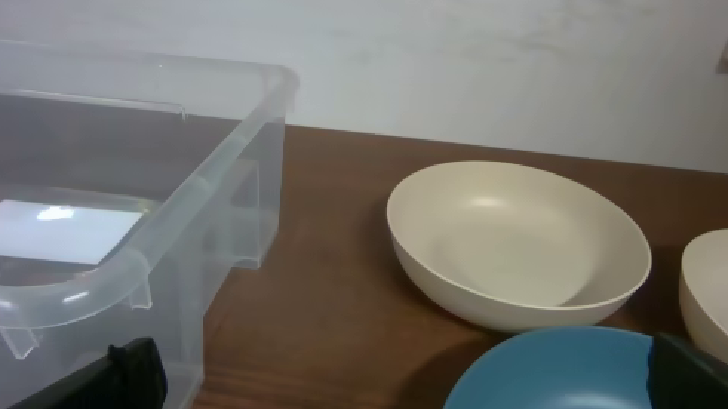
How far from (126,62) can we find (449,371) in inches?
13.27

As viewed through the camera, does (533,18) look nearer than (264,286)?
No

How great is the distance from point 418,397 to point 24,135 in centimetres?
40.3

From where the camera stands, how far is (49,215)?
42.4 centimetres

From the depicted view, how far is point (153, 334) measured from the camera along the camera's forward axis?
0.235 meters

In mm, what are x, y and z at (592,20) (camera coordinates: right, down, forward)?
(257, -207, 516)

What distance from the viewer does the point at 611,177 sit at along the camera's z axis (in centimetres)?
55.6

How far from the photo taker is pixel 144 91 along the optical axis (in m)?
0.399

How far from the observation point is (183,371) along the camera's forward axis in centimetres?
27.1

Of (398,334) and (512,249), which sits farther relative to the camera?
(512,249)

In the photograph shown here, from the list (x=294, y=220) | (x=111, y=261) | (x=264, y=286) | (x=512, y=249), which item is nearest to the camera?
(x=111, y=261)

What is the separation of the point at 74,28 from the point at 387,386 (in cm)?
59.1

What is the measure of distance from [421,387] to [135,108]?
31.6cm

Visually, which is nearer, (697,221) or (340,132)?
(697,221)

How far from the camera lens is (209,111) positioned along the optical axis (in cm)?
39.9

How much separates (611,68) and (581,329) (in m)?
0.392

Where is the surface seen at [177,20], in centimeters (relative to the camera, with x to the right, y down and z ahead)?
(-22.6, -22.5, 58.9)

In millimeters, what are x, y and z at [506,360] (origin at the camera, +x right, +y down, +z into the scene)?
(77, 84, 256)

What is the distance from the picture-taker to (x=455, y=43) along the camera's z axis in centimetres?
55.5

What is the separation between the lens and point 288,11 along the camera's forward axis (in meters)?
0.565

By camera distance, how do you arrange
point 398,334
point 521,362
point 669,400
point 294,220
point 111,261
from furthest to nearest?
point 294,220, point 398,334, point 521,362, point 111,261, point 669,400

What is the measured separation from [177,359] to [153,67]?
0.781ft

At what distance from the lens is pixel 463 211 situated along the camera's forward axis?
0.444 metres
